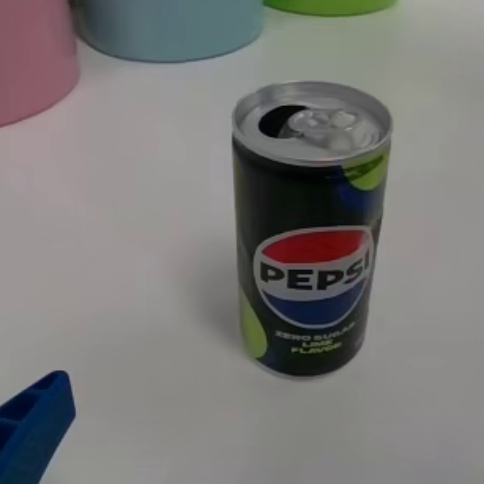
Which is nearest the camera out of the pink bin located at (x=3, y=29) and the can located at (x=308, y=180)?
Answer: the can
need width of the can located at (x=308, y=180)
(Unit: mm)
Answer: 49 millimetres
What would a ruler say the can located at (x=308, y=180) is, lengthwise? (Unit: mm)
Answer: 113 millimetres
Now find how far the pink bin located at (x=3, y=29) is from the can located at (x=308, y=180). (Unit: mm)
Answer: 266 millimetres
